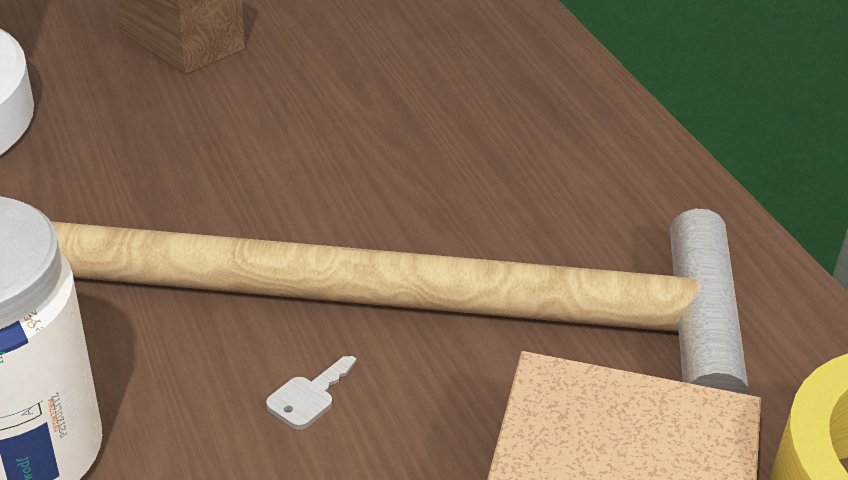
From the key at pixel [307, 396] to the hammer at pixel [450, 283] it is 8.3 cm.
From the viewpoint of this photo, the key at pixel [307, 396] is 53.1 cm away.
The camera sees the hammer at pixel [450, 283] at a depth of 56.1 cm.
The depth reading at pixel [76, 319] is 46.0 cm.
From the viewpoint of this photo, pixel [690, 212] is 60.1 cm away.
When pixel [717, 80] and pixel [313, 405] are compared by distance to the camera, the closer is pixel [313, 405].
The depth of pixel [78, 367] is 46.6 cm.
